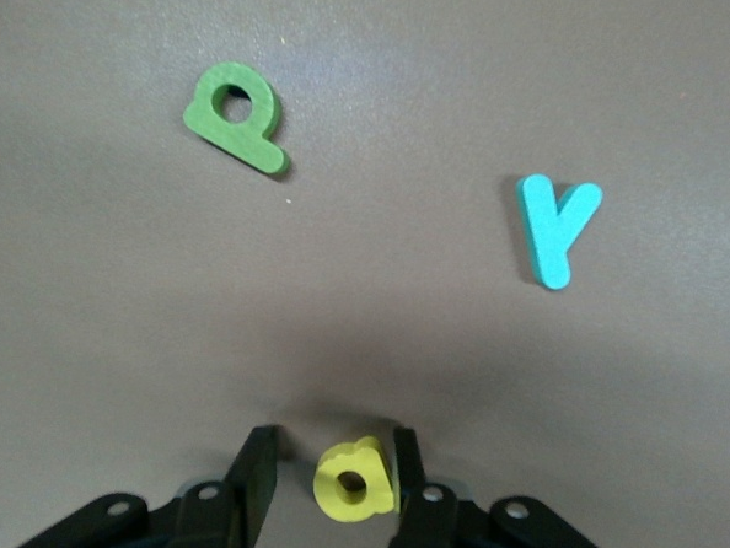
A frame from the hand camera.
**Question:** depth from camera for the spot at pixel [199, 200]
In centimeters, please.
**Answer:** 15.0 centimeters

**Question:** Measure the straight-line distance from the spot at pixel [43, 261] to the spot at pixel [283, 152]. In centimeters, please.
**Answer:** 8.6 centimeters

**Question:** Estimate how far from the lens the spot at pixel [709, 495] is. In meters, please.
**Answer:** 0.158 meters

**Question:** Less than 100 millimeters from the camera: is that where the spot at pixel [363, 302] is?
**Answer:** Nope

